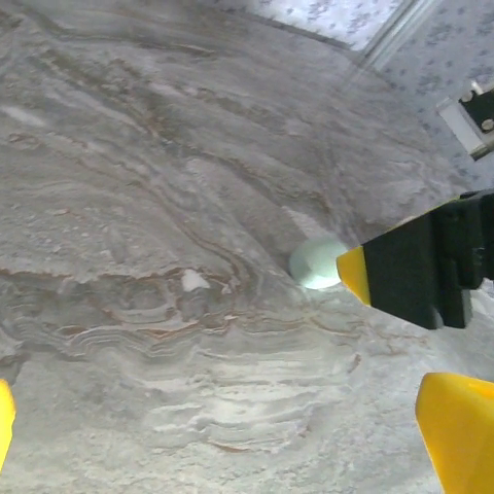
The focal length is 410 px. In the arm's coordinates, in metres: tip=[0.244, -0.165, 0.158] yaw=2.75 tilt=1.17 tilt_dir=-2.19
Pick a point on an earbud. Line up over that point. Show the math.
Earbud: pixel (317, 263)
Spot straight below the gripper: (76, 484)
Error right in the picture ≈ 0.158 m
Error up in the picture ≈ 0.165 m
Picture right, in the arm's axes = (cos(yaw), sin(yaw)) = (cos(2.75), sin(2.75)) = (-0.924, 0.382)
Picture up, in the arm's axes = (-sin(yaw), cos(yaw)) = (-0.382, -0.924)
Move = error right · picture right + error up · picture up = 0.158 · (-0.924, 0.382) + 0.165 · (-0.382, -0.924) = (-0.209, -0.092) m
Goal = tip + move = (0.244, -0.165) + (-0.209, -0.092) = (0.035, -0.257) m
Distance to move = √((-0.209)² + (-0.092)²) = 0.228 m
Lined up already (within 0.02 m)? 0.228 ≥ 0.02, so no
